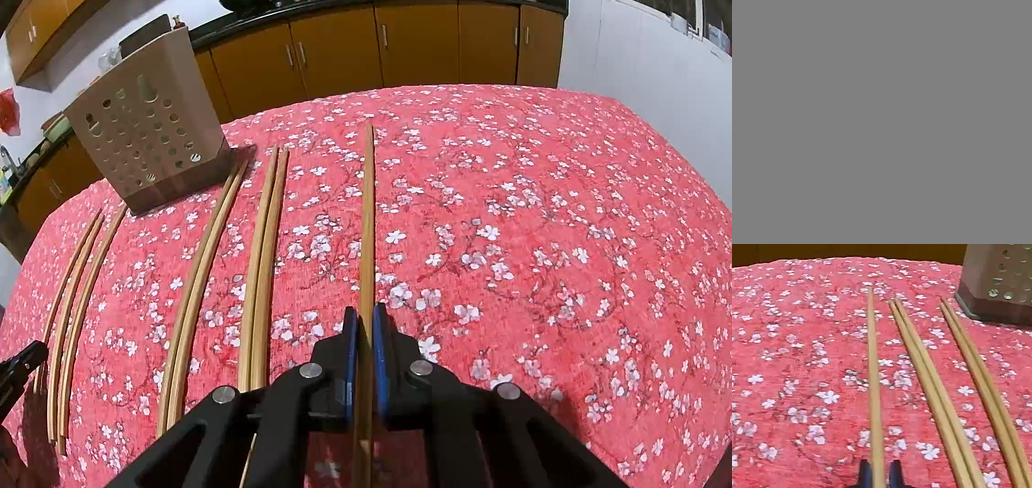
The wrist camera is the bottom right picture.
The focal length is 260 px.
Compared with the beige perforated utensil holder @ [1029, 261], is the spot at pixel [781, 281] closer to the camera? No.
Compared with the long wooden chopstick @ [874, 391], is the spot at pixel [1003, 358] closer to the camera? No.
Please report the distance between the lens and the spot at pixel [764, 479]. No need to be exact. 12 cm.
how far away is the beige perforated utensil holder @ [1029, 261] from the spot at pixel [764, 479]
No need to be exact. 27 cm.
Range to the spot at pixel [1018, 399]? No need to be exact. 17 cm.
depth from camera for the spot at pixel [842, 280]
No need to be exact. 29 cm.
